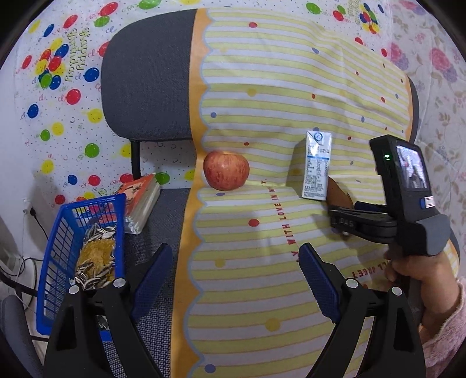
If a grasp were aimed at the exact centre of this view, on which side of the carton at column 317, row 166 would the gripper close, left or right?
left
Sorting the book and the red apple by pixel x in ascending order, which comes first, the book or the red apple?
the book
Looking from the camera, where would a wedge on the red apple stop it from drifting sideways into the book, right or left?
left
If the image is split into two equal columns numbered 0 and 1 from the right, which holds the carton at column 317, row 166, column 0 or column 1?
column 0
